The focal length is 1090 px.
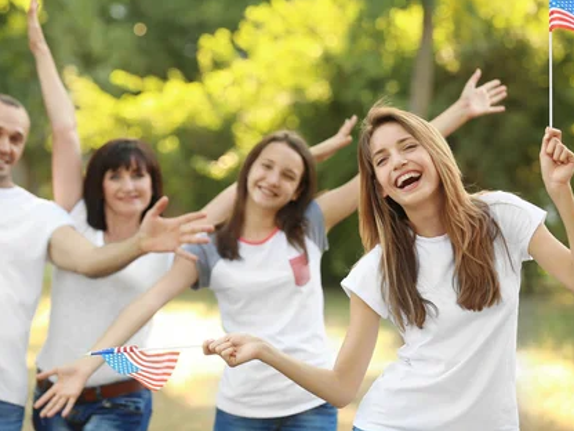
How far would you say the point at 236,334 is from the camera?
134 inches

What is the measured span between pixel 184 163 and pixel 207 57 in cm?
399

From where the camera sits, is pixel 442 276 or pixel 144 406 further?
pixel 144 406

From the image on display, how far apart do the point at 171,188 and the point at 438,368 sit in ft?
63.6

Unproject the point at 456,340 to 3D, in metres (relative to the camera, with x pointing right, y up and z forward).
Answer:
(0.52, -0.38, 3.36)

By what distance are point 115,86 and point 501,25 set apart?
25.1 meters

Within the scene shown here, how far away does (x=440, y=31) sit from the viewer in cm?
1904

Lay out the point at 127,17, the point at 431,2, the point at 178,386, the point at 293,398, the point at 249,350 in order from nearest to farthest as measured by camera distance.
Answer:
the point at 249,350 → the point at 293,398 → the point at 178,386 → the point at 431,2 → the point at 127,17

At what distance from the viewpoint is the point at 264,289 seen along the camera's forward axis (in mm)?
4545

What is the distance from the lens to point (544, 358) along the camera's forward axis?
1190cm

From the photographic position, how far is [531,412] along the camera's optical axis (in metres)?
9.11

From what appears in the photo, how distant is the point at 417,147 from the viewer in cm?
348

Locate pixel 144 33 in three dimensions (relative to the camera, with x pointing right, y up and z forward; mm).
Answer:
(-5902, 7499, 44615)

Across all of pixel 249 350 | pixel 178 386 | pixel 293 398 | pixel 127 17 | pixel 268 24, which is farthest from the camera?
pixel 127 17

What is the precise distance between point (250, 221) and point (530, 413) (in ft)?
16.7

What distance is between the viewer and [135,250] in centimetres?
431

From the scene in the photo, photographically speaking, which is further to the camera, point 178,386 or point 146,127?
point 146,127

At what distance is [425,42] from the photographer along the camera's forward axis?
16.3 meters

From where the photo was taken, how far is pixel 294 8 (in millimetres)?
20858

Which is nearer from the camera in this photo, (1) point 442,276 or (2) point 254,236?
(1) point 442,276

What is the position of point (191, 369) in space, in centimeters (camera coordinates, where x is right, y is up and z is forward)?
(-102, -164, 1156)

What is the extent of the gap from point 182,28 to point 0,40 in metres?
22.9

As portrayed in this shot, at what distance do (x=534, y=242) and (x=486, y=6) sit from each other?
15.5 m
